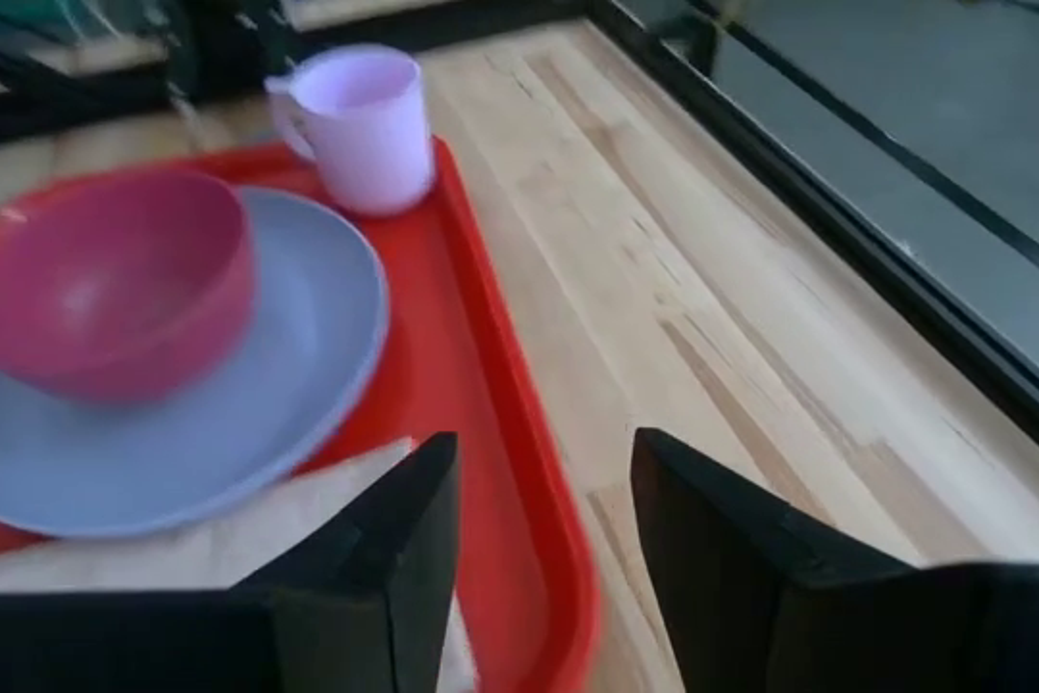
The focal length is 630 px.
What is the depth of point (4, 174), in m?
0.538
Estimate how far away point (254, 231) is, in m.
0.426
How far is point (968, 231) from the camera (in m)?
1.710
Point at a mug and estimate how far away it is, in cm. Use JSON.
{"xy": [351, 89], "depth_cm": 44.9}
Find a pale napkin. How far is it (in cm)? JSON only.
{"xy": [201, 557], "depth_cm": 29.9}
